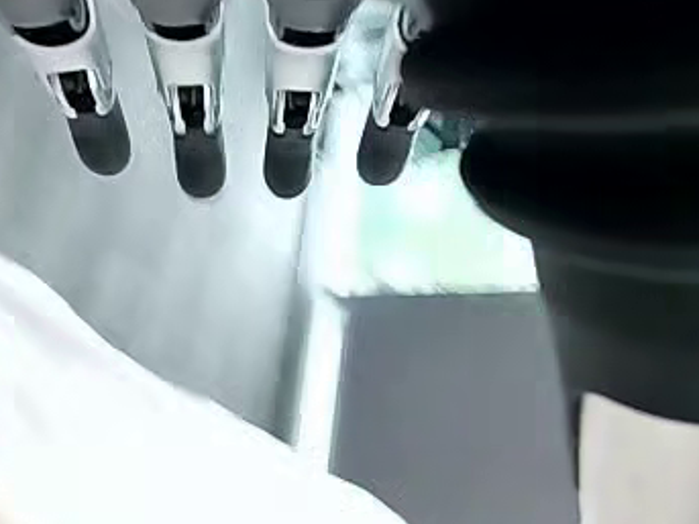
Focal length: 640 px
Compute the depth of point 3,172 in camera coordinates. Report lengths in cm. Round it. ~78 cm.
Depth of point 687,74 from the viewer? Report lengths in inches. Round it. ~2 in.
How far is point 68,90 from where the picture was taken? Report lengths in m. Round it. ~0.15 m.
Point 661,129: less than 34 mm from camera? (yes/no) No.
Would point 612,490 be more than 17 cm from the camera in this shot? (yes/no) No.
